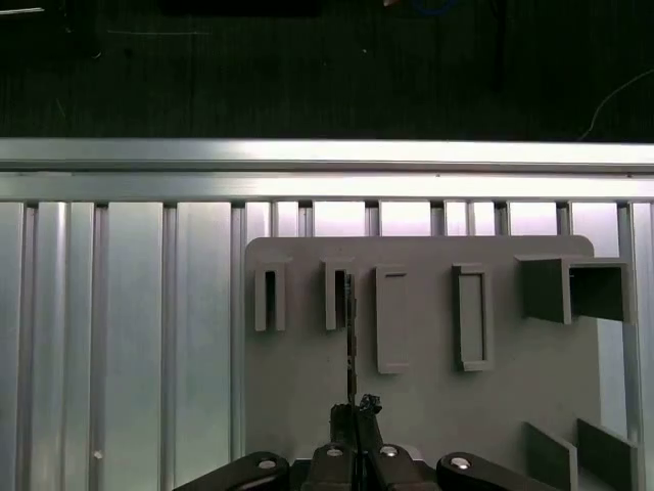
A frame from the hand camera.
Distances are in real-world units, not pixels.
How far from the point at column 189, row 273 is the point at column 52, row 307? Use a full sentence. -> Measured point to point, the point at column 52, row 307 and the point at column 189, row 273 are 7.9 centimeters apart.
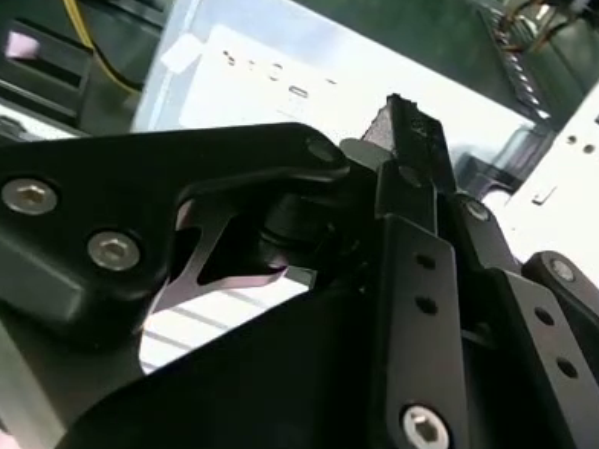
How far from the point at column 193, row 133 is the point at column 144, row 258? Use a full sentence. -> Measured point to point, the point at column 144, row 258 and the point at column 193, row 133 are 3.3 centimeters apart.
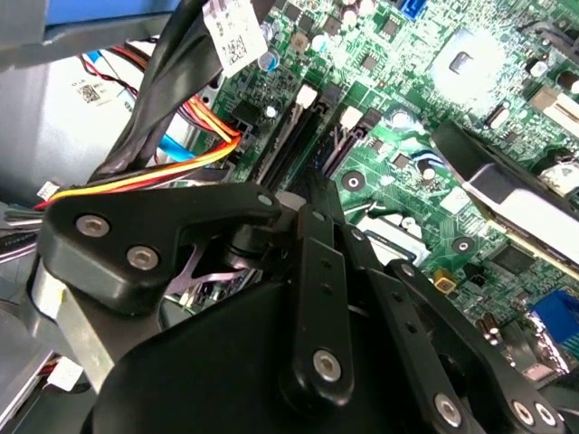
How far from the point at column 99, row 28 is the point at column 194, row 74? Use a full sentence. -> Measured point to point, the point at column 194, row 74 and the point at column 99, row 28 are 2.6 centimeters apart.
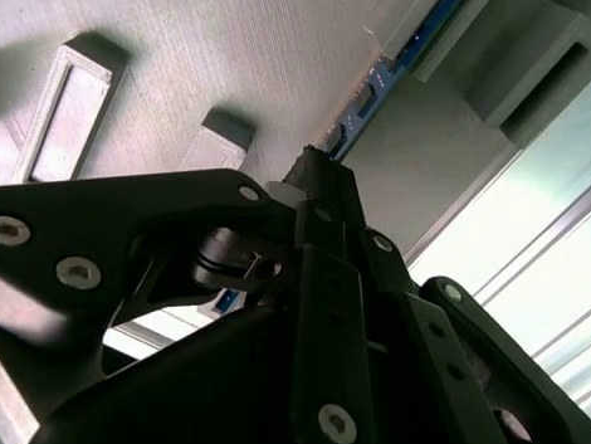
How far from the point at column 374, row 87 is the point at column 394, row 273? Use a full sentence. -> Measured point to point, the point at column 394, row 273 and the point at column 374, row 87 are 5.7 centimeters apart.
